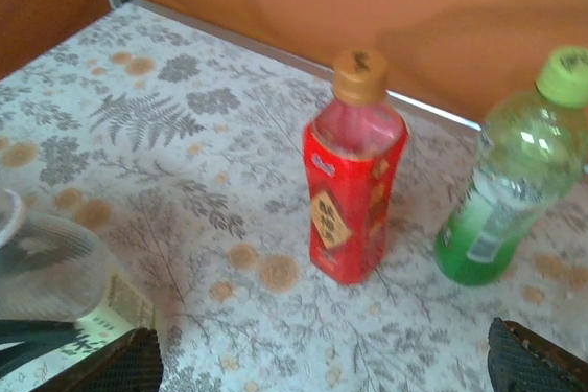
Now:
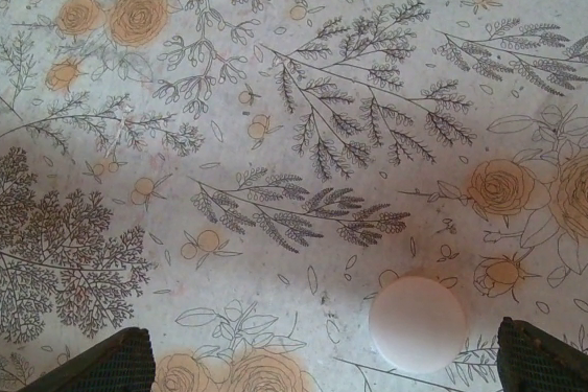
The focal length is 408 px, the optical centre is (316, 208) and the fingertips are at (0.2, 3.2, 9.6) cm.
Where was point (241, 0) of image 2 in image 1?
[343, 288]
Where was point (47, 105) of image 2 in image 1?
[205, 306]
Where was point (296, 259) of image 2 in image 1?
out of view
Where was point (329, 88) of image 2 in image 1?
[381, 367]
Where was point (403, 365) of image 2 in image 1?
out of view
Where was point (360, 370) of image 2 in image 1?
out of view
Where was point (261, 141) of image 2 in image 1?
[332, 386]
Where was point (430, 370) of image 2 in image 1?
out of view
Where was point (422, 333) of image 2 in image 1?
out of view
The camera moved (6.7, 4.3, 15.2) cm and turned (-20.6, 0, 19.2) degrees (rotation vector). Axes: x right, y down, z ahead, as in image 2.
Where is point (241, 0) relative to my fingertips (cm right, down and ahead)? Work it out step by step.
Same point in image 1: (343, 288)
Lens distortion: small
With the camera's turn undone = (343, 288) rotated by (20.6, 0, -19.2) degrees = (343, 129)
Disparity in y = 129 - 0 = 129 px
Pixels from centre = 129 - 208 = -79 px
Depth = (focal length · move down - pixels from centre · move ahead) / disparity = (408 · 4.3 - (-79) · 15.2) / 129 = (1754.4 - (-1200.8)) / 129 = 2955.2 / 129 = 22.9 cm
Right of the camera = (x - centre x) · depth / focal length = (241 - 316) · 22.9 / 408 = -4.2 cm
Down from the camera = (y - centre y) · depth / focal length = (0 - 208) · 22.9 / 408 = -11.7 cm
Offset = (right, down, depth) - fingertips = (-4.2, -11.7, 22.9) - (0.2, 3.2, 9.6) = (-4.4, -14.9, 13.3) cm
If I closed now, would that point be between the fingertips? no
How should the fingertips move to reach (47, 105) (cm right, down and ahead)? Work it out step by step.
Same point in image 1: (205, 306)
Lens distortion: small
With the camera's turn undone = (205, 306) rotated by (20.6, 0, -19.2) degrees = (222, 190)
Disparity in x = 222 - 47 = 175 px
Pixels from centre = 222 - 316 = -94 px
Depth = (focal length · move right - pixels from centre · move ahead) / disparity = (408 · 6.7 - (-94) · 15.2) / 175 = (2733.6 - (-1428.8)) / 175 = 4162.4 / 175 = 23.8 cm
Right of the camera ≈ -15.9 cm
Down from the camera ≈ -6.1 cm
Offset = (right, down, depth) - fingertips = (-15.9, -6.1, 23.8) - (0.2, 3.2, 9.6) = (-16.1, -9.3, 14.2) cm
If I closed now, would that point be between the fingertips? no
